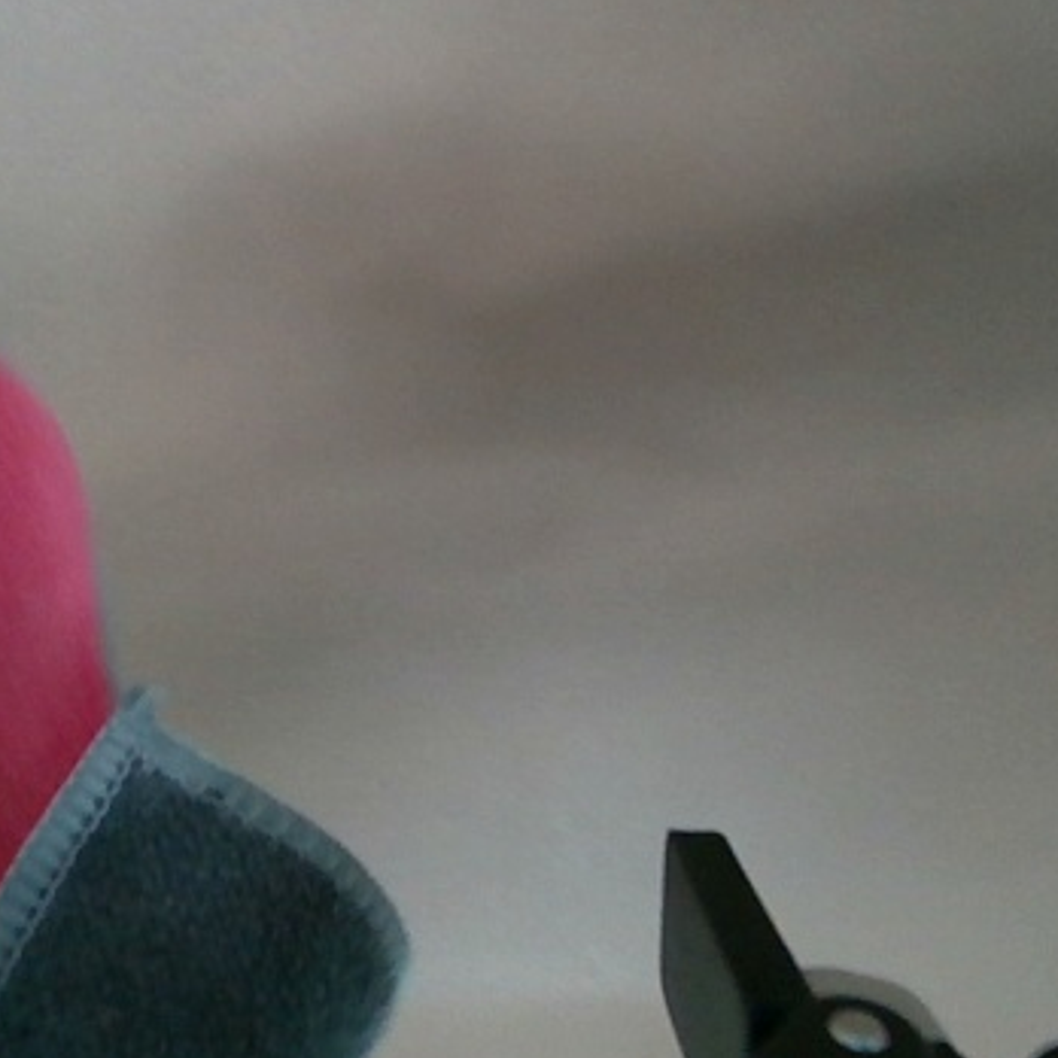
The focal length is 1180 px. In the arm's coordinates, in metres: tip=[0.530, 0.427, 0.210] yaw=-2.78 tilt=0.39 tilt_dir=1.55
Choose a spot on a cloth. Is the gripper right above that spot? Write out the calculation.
Cloth: at (186, 965)
Where the gripper would land: (328, 852)
Gap right in the picture ≈ -0.015 m
Gap up in the picture ≈ -0.003 m
Picture right, in the arm's axes = (cos(yaw), sin(yaw)) = (cos(-2.78), sin(-2.78)) = (-0.935, -0.354)
Picture up, in the arm's axes = (-sin(yaw), cos(yaw)) = (0.354, -0.935)
Move = gap right × picture right + gap up × picture up = -0.015 × (-0.935, -0.354) + (-0.003) × (0.354, -0.935) = (0.013, 0.008) m
New position = tip + move = (0.530, 0.427) + (0.013, 0.008) = (0.543, 0.435) m
Length of the move = √(0.013² + 0.008²) = 0.015 m
Lined up (within 0.02 m)? 0.015 < 0.02, so yes
